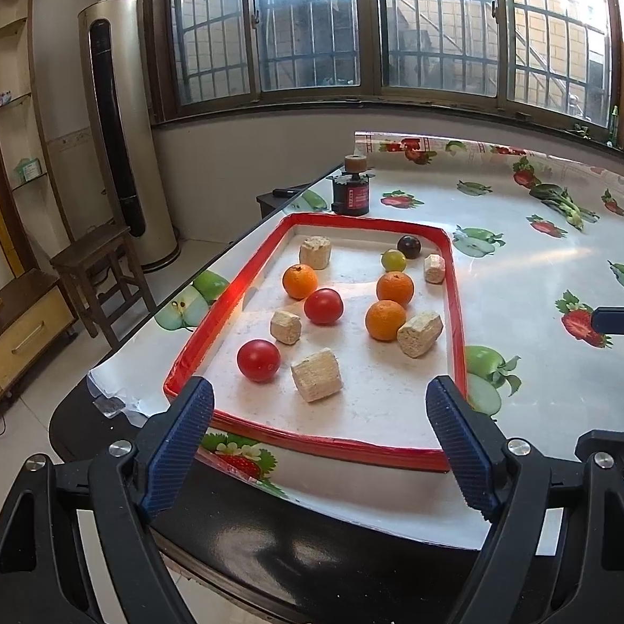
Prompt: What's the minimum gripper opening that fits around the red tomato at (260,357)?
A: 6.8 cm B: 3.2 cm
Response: B

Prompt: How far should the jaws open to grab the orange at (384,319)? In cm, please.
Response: 3.0 cm

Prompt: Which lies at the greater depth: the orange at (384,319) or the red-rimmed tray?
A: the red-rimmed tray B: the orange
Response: B

